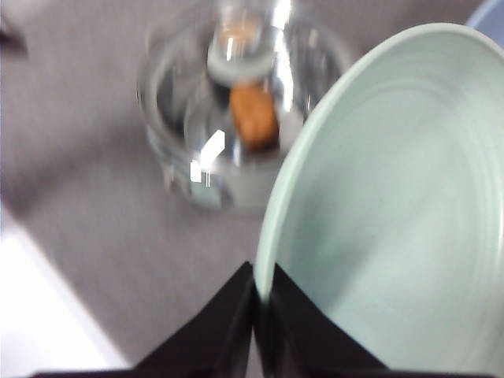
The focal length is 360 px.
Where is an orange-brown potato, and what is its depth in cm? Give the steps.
Position in the image: (253, 105)
Edge pixels: (234, 120), (274, 112)
Size in the image = √((274 − 234)² + (120 − 112)²) = 41 px
Real size ≈ 4.8 cm
Depth = focal length × real size ÷ size in the image = 360 × 4.8 ÷ 41 = 42.1 cm
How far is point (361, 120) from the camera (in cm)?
14.7
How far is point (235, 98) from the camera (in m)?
0.421
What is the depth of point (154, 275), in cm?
43.5
